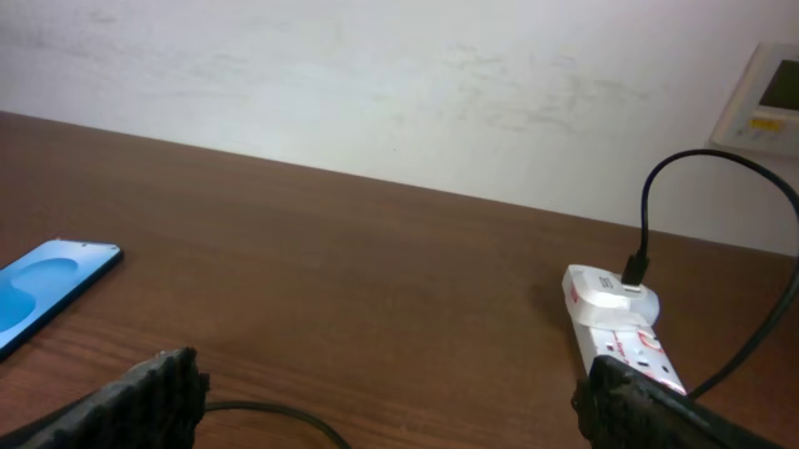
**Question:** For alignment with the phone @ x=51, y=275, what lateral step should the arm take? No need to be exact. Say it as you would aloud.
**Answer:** Left: thirty centimetres.

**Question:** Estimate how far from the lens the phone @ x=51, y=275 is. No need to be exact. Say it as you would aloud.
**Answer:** Thirty-four centimetres.

